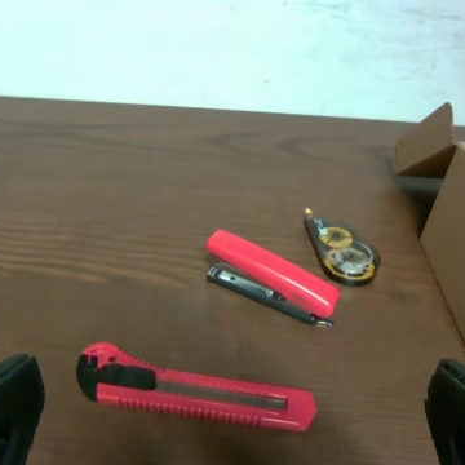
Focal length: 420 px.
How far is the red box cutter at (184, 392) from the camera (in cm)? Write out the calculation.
True size ≈ 14.0 cm
Edges: (78, 367), (309, 422)
Size in the image = √((309 - 78)² + (422 - 367)²) = 237 px
Distance from the camera = focal length × true size / size in the image = 420 × 14.0 / 237 = 24.8 cm
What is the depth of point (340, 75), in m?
0.56
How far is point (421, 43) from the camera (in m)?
0.53
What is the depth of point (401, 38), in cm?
52.9
